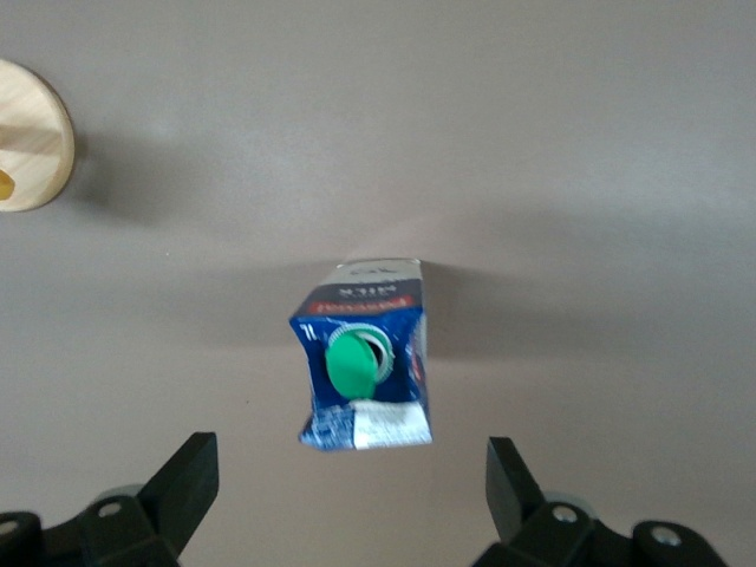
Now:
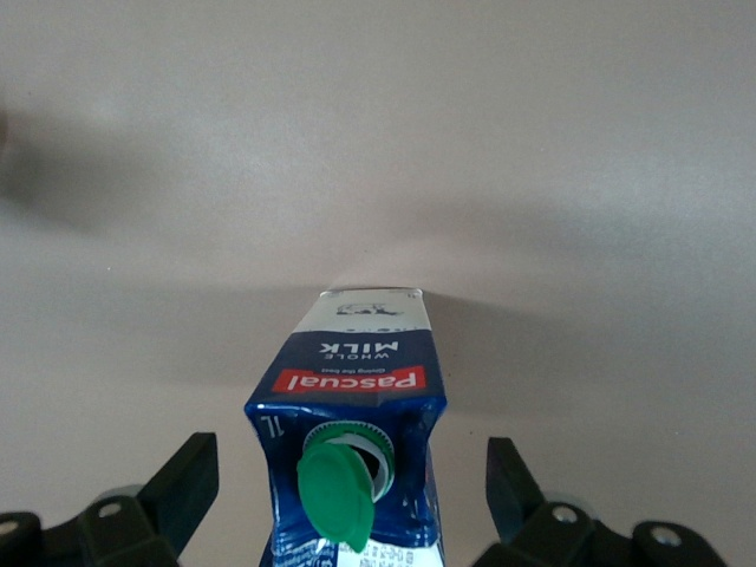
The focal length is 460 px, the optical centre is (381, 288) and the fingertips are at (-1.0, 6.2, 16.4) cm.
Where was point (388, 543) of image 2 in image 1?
[386, 402]
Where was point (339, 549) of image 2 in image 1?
[355, 414]
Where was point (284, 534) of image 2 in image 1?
[318, 402]
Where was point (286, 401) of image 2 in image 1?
[317, 316]
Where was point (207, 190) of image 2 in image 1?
[243, 187]
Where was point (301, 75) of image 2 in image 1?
[315, 91]
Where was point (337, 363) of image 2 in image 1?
[350, 299]
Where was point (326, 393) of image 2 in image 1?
[344, 312]
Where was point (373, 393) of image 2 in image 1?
[376, 310]
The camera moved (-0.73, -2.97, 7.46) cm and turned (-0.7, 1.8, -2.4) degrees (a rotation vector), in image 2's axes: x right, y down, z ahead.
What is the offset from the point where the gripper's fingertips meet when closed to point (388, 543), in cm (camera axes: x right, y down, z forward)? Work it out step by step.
Match in image 1: (386, 402)
Lens distortion: small
With the camera's turn undone = (386, 402) rotated by (0.7, -1.8, 2.4) degrees = (367, 396)
Disparity in y = 396 - 543 = -147 px
Pixels from centre = 396 - 288 = 108 px
Depth = (focal length × move down - pixels from centre × move ahead) / disparity = (460 × (-2.97) - 108 × 7.46) / (-147) = (-1366.2 - 805.68) / (-147) = -2171.88 / (-147) = 14.8 cm
Right of the camera = (x - centre x) × depth / focal length = (388 - 381) × 14.8 / 460 = 0.2 cm
Down from the camera = (y - centre y) × depth / focal length = (543 - 288) × 14.8 / 460 = 8.2 cm
From the fingertips = (right, down, depth) - fingertips = (0.2, 8.2, 14.8) - (-1.0, 6.2, 16.4) = (1.2, 2.0, -1.6) cm
Would the fingertips close on that exact spot? no
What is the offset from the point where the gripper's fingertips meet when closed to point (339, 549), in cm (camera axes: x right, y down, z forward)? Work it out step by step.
Match in image 1: (355, 414)
Lens distortion: small
With the camera's turn undone = (355, 414) rotated by (0.7, -1.8, 2.4) degrees = (335, 407)
Disparity in y = 407 - 549 = -142 px
Pixels from centre = 407 - 288 = 119 px
Depth = (focal length × move down - pixels from centre × move ahead) / disparity = (460 × (-2.97) - 119 × 7.46) / (-142) = (-1366.2 - 887.74) / (-142) = -2253.94 / (-142) = 15.9 cm
Right of the camera = (x - centre x) × depth / focal length = (339 - 381) × 15.9 / 460 = -1.5 cm
Down from the camera = (y - centre y) × depth / focal length = (549 - 288) × 15.9 / 460 = 9.0 cm
From the fingertips = (right, down, depth) - fingertips = (-1.5, 9.0, 15.9) - (-1.0, 6.2, 16.4) = (-0.5, 2.8, -0.5) cm
Would the fingertips close on that exact spot? no
